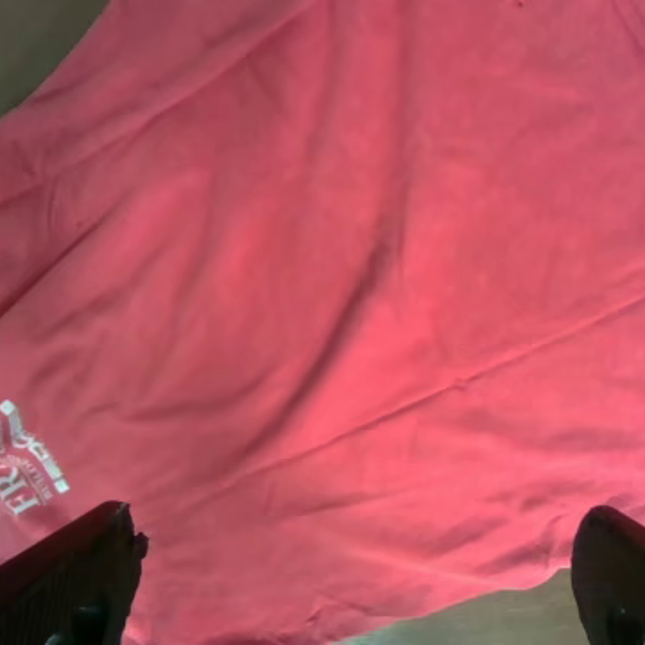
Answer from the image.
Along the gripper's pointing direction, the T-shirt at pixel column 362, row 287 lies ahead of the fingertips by 0.235 m.
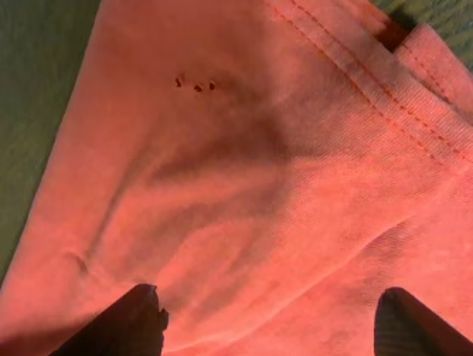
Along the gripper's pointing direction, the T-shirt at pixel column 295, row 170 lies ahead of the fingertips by 0.081 m.
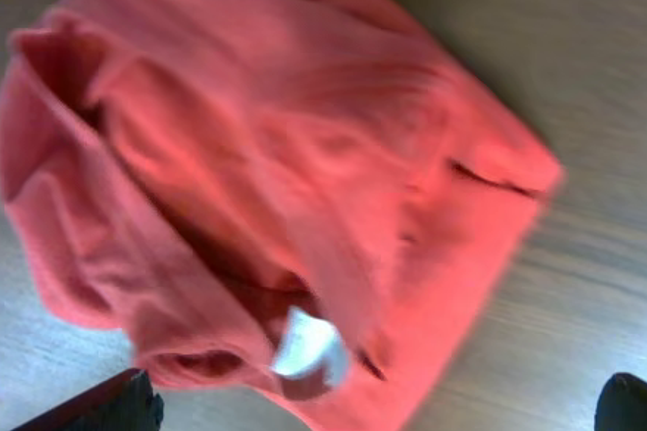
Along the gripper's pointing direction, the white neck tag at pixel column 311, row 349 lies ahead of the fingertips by 0.088 m.
